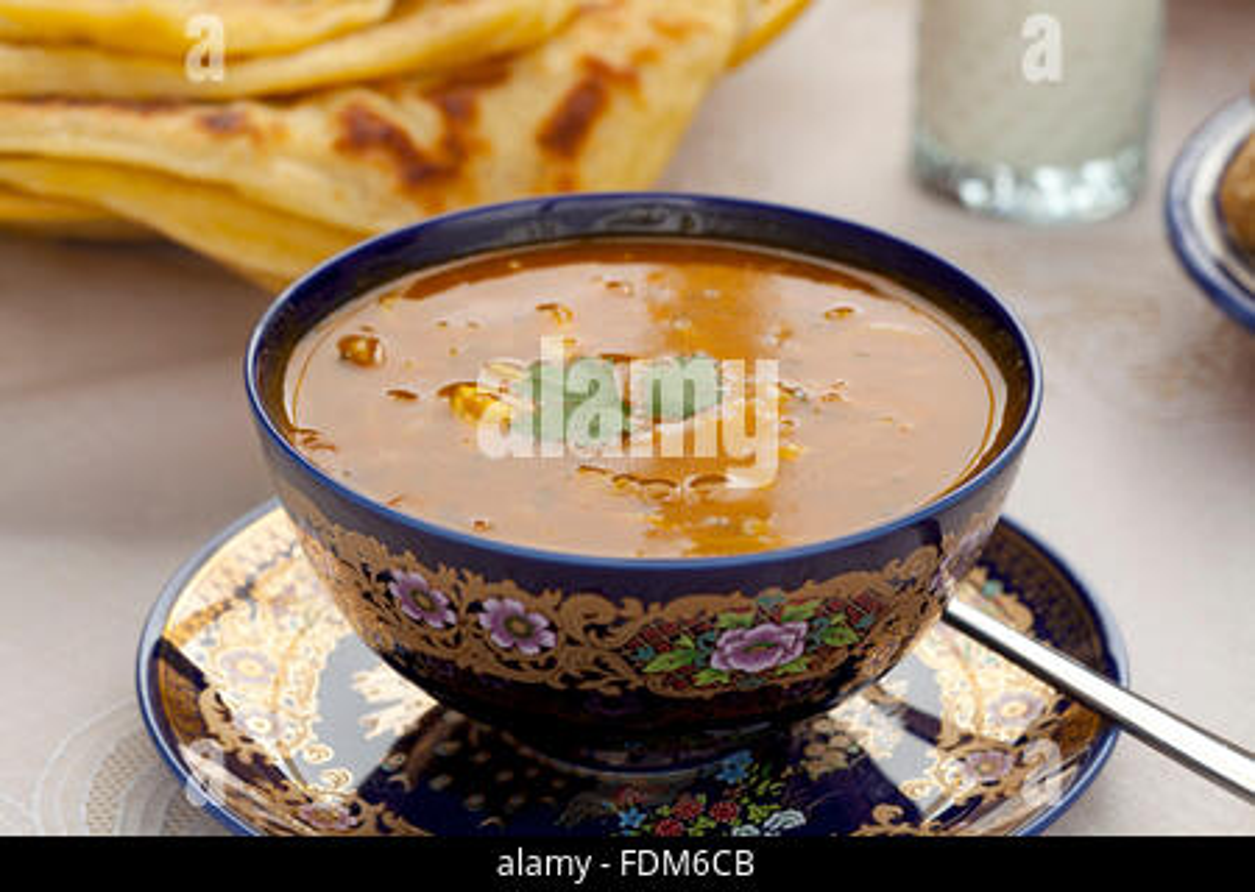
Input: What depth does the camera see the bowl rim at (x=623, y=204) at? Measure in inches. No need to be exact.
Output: approx. 18 inches
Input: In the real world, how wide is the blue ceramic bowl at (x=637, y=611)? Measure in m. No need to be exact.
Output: approx. 0.10 metres
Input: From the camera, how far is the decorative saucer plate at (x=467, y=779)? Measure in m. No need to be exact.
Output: approx. 0.42 metres
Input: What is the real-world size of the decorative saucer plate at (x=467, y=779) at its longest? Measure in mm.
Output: approx. 152 millimetres
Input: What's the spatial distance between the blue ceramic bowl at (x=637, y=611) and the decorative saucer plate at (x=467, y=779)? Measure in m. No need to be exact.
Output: approx. 0.06 metres
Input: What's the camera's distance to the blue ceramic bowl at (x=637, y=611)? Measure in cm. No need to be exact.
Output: approx. 38 centimetres
